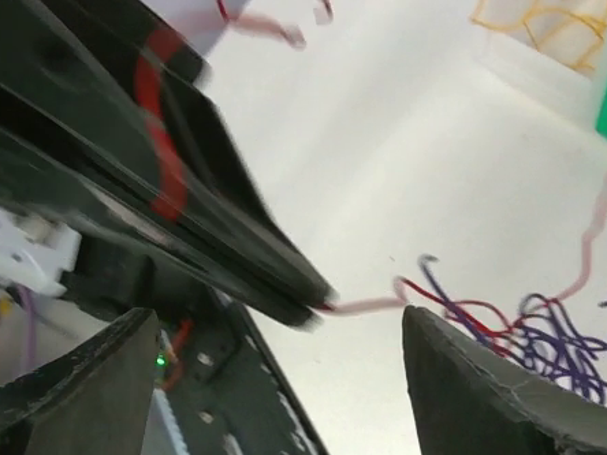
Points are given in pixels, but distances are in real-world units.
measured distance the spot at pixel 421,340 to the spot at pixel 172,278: 46.2cm
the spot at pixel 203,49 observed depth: 79.4cm
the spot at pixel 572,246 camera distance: 38.8cm
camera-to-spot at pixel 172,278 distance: 56.5cm
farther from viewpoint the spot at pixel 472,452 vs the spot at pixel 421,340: the spot at pixel 421,340
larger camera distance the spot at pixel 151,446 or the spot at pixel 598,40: the spot at pixel 151,446
